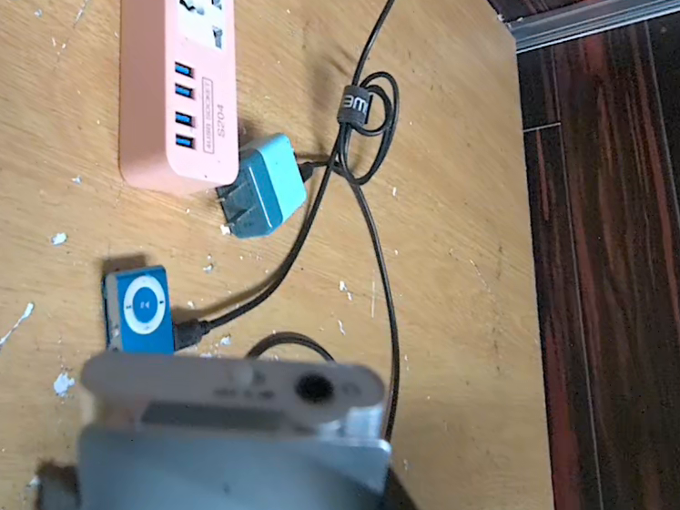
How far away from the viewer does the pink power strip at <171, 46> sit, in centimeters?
25.4 centimeters
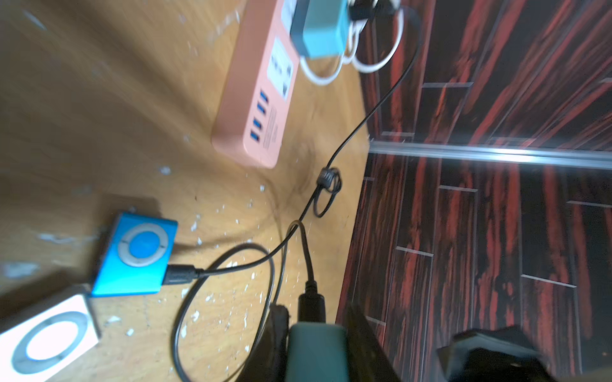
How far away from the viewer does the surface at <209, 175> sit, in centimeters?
16.8 centimeters
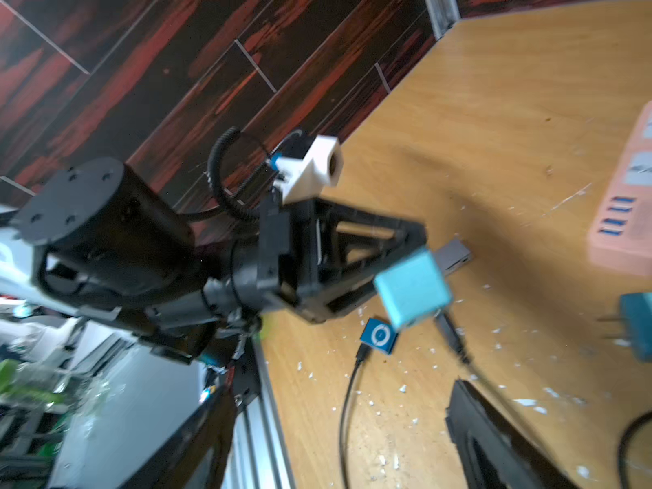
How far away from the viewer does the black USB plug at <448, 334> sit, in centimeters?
27.8 centimeters
